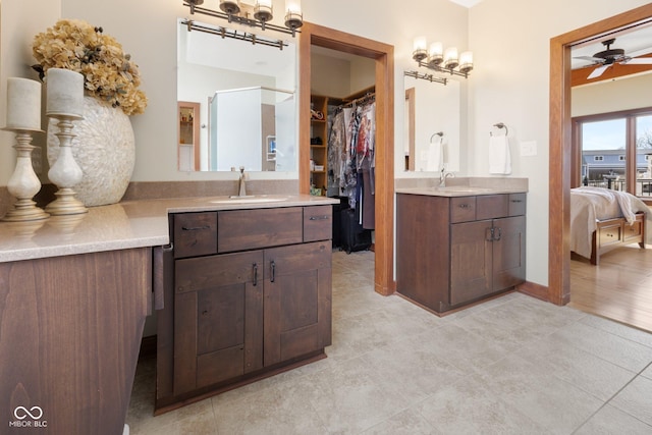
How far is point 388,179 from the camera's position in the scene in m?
2.73

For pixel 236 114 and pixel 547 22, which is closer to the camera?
pixel 236 114

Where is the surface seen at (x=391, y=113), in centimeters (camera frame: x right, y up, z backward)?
(55, 88, -270)

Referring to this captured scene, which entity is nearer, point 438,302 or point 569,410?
point 569,410

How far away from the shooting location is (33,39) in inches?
52.1

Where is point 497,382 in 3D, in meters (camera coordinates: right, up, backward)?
(0.85, -0.82, -1.58)

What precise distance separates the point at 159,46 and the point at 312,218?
130cm

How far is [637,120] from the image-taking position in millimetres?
5875

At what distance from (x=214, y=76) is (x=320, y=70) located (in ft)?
9.48

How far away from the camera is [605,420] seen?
133 centimetres

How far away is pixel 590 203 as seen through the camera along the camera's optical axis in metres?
3.62

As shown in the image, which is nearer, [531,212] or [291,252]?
[291,252]

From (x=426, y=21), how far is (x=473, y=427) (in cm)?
305

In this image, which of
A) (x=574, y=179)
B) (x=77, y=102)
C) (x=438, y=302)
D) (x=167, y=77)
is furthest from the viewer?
(x=574, y=179)

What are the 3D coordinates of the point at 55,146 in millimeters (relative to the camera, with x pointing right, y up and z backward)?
(-1090, 287, -1288)

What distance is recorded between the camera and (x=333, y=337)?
2.05 meters

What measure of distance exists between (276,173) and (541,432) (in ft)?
6.20

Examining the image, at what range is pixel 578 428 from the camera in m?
1.29

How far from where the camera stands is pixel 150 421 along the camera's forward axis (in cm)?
135

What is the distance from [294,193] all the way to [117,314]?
1571 mm

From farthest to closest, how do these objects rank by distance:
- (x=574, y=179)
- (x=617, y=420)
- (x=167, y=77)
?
(x=574, y=179)
(x=167, y=77)
(x=617, y=420)

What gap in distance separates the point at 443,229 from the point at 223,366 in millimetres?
1677

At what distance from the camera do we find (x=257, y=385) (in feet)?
5.19
